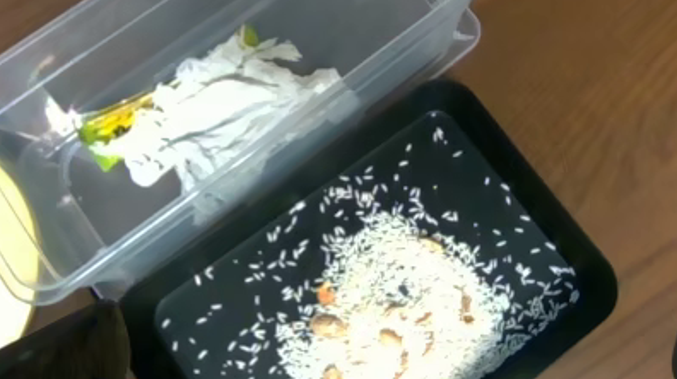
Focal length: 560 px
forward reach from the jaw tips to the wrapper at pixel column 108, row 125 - 27.0 cm
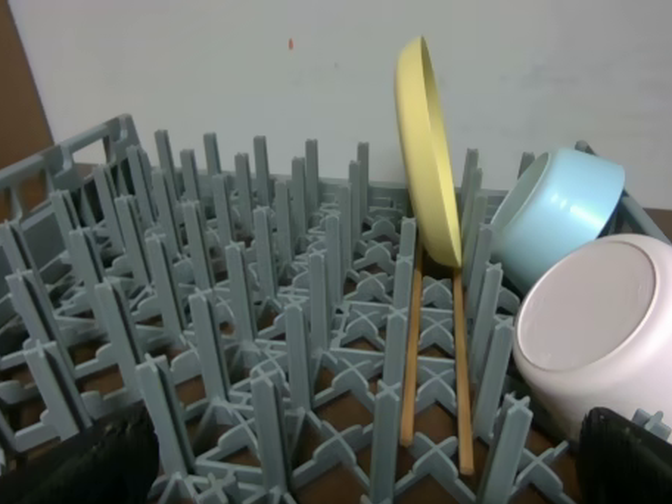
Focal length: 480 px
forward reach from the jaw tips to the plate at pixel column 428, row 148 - 23.8 cm
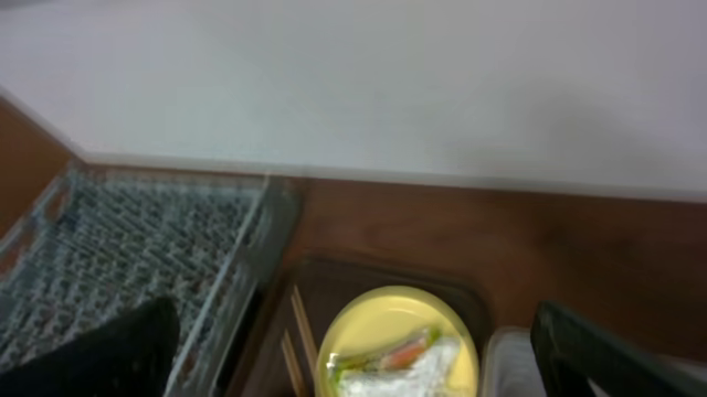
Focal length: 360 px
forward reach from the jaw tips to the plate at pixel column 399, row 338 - 26.6 cm
